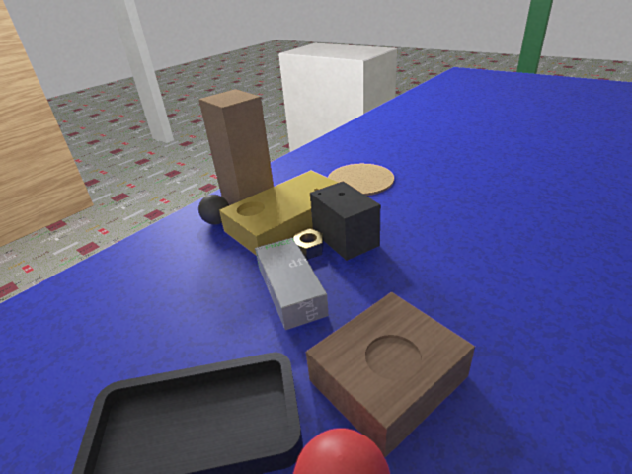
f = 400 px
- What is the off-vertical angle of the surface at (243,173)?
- 0 deg
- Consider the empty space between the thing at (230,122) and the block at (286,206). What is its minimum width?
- 8mm
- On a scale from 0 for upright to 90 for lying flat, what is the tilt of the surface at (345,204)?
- 90 deg
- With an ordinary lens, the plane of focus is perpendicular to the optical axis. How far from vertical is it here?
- 35 deg
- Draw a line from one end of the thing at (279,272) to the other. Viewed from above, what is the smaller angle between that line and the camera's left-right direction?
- 69 deg
